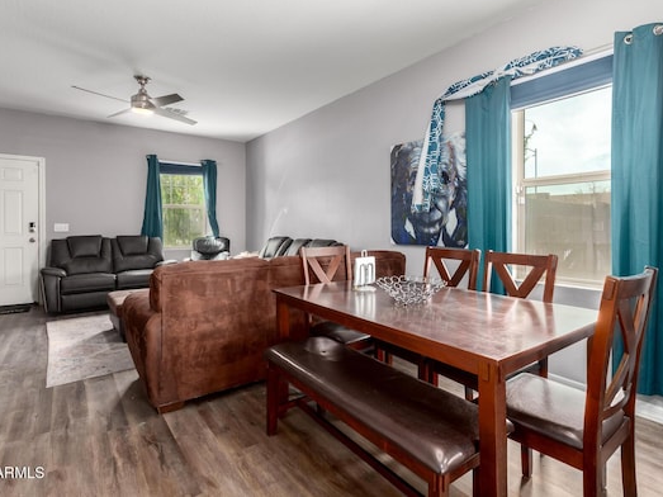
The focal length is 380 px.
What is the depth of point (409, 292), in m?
1.823
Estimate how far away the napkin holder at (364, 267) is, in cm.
223.6
